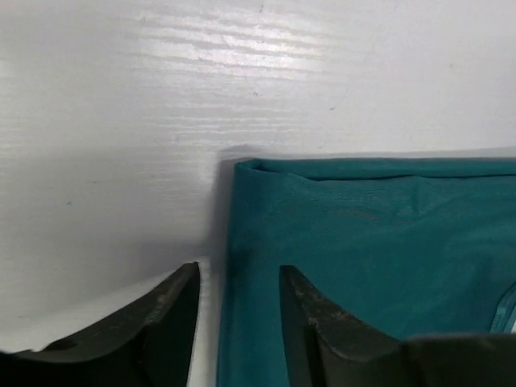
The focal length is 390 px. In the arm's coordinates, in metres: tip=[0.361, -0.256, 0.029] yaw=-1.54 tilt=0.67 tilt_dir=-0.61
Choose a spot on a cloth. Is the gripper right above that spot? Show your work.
Cloth: at (422, 246)
Spot straight below the gripper: (222, 254)
Offset right in the image ≈ 0.119 m
Offset up in the image ≈ -0.020 m (measured parallel to the ground, though from here the point appears above the landing spot)
Image right, in the arm's axes = (cos(yaw), sin(yaw)) = (cos(-1.54), sin(-1.54)) = (0.031, -1.000)
Image up, in the arm's axes = (-sin(yaw), cos(yaw)) = (1.000, 0.031)
Move = offset right × image right + offset up × image up = 0.119 × (0.031, -1.000) + (-0.020) × (1.000, 0.031) = (-0.016, -0.120) m
Goal = tip + move = (0.361, -0.256) + (-0.016, -0.120) = (0.345, -0.376) m
Length of the move = √((-0.016)² + (-0.120)²) = 0.121 m
Lined up (within 0.02 m)? 0.121 ≥ 0.02, so no
